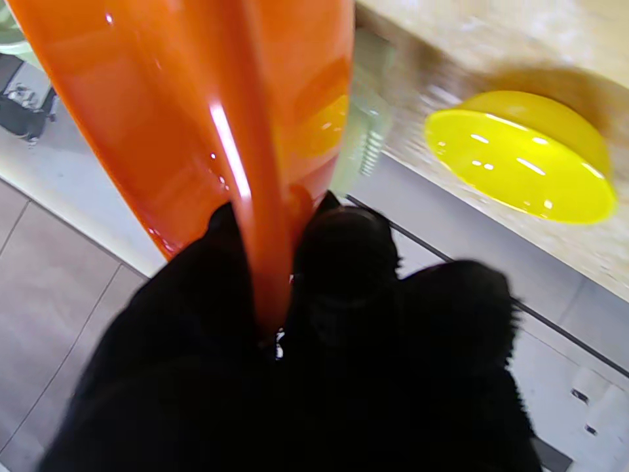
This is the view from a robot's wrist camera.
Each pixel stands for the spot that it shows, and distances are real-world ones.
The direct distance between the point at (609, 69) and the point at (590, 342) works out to 51.1 cm.
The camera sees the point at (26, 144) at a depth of 69.9 cm.
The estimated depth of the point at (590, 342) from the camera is 54.2 cm.
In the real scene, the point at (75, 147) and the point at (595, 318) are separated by 95.4 cm, point to point.
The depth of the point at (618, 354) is 53.6 cm.
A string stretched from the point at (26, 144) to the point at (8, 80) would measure 12.3 cm.
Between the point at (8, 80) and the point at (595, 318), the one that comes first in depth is the point at (595, 318).
